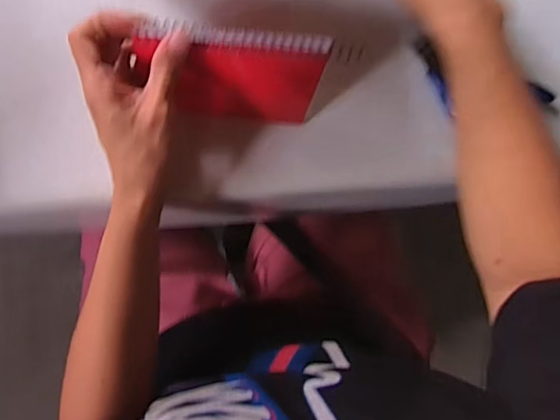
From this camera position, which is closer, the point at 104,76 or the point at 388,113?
the point at 104,76

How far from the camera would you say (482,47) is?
0.34m

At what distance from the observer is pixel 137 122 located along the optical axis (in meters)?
0.32

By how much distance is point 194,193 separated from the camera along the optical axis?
1.309ft

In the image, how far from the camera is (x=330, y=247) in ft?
1.83

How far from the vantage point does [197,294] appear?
1.738ft

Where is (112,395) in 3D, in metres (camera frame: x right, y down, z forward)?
(-0.121, 0.134, 0.351)

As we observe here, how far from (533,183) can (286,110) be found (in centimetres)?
17.5

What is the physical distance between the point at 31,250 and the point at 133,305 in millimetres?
948

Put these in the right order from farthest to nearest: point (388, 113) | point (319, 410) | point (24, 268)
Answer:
1. point (24, 268)
2. point (388, 113)
3. point (319, 410)

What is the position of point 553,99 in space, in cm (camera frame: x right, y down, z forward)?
(22.0, -9.0, 44.8)

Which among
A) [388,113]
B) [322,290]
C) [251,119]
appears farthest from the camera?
[322,290]

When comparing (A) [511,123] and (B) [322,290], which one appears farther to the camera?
(B) [322,290]

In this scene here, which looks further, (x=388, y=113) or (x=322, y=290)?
(x=322, y=290)

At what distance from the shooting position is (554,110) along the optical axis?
45.4 centimetres

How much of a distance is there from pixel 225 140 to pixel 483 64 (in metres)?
0.18

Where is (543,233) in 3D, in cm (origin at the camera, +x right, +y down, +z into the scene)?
(16.8, 1.6, 35.2)

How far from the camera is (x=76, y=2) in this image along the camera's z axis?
0.40 m

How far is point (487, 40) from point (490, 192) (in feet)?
0.33

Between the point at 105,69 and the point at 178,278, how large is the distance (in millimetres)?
263

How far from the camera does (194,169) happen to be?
39.5 cm

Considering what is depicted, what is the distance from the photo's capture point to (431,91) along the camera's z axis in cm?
43.3

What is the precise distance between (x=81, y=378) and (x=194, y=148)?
7.54 inches
